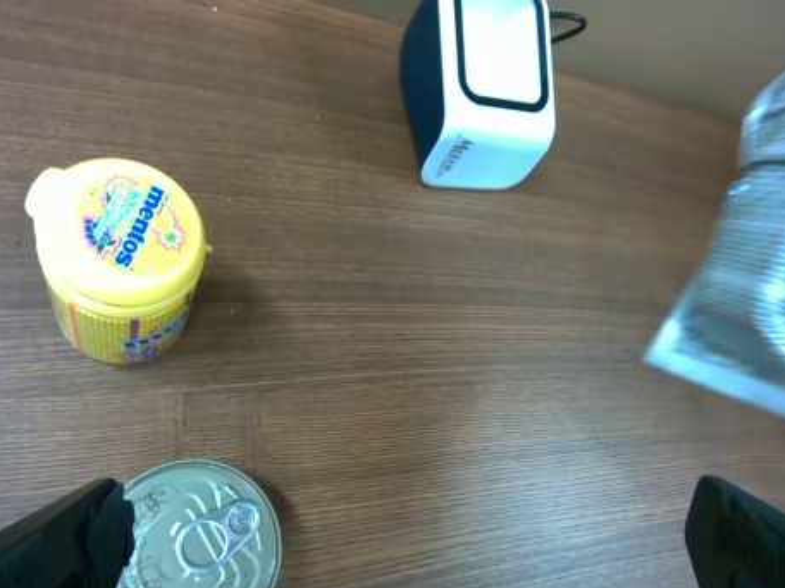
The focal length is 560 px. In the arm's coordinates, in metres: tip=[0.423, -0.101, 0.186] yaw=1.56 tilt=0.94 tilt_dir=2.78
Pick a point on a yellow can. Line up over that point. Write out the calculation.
Yellow can: pixel (121, 246)
Going straight down, the gripper lands at: (241, 529)
Gap right in the picture ≈ -0.062 m
Gap up in the picture ≈ 0.085 m
Picture right, in the arm's axes = (cos(yaw), sin(yaw)) = (cos(1.56), sin(1.56)) = (0.011, 1.000)
Picture up, in the arm's axes = (-sin(yaw), cos(yaw)) = (-1.000, 0.011)
Move = gap right · picture right + gap up · picture up = -0.062 · (0.011, 1.000) + 0.085 · (-1.000, 0.011) = (-0.086, -0.061) m
New position = tip + move = (0.423, -0.101) + (-0.086, -0.061) = (0.337, -0.162) m
Length of the move = √((-0.086)² + (-0.061)²) = 0.105 m
Lined up already (within 0.02 m)? 0.105 ≥ 0.02, so no
